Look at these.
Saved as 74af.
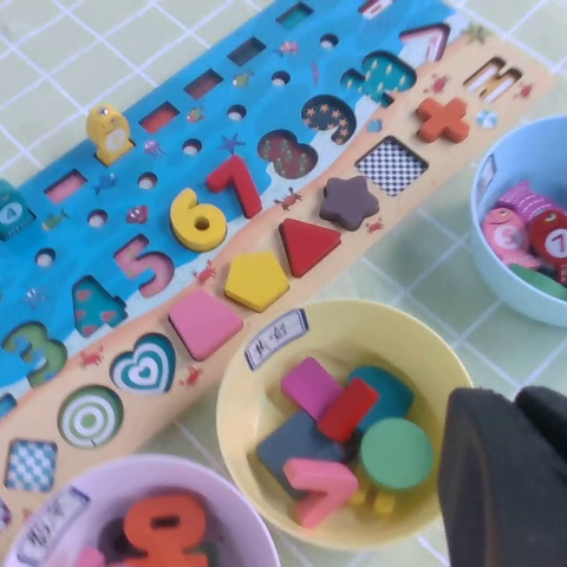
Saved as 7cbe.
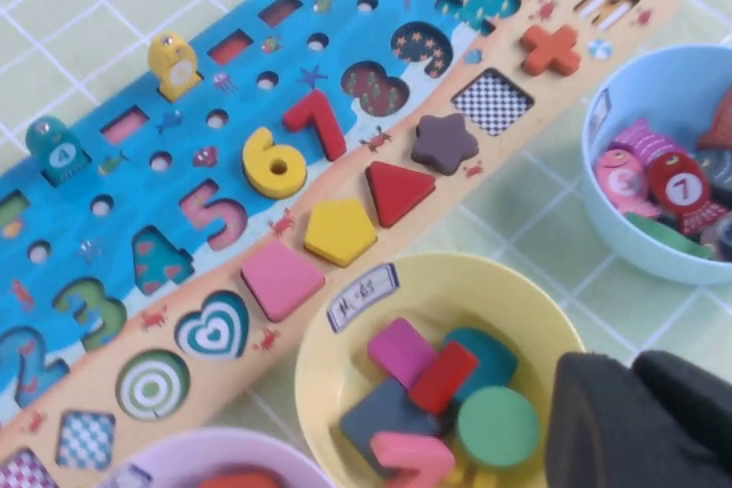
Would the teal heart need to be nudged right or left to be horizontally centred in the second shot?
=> Right
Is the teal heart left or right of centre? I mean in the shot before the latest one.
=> Left
